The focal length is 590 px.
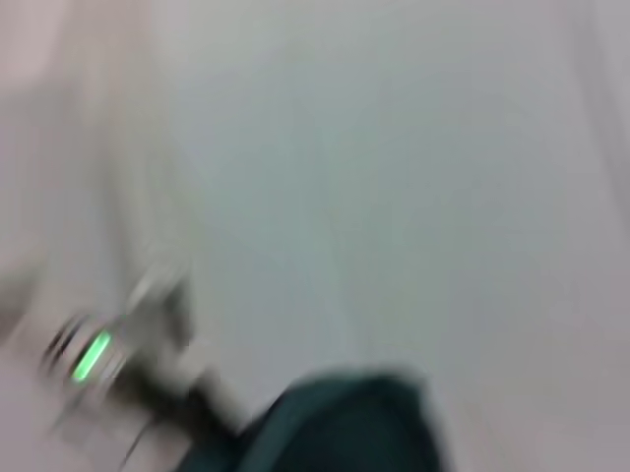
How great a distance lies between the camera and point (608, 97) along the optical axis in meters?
0.501

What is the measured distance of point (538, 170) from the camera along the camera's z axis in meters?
0.493

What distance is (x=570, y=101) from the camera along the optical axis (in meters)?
0.496

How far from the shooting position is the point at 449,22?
0.506 m

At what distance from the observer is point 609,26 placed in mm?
504

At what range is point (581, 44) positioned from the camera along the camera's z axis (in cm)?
50.3

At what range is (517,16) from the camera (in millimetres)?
502
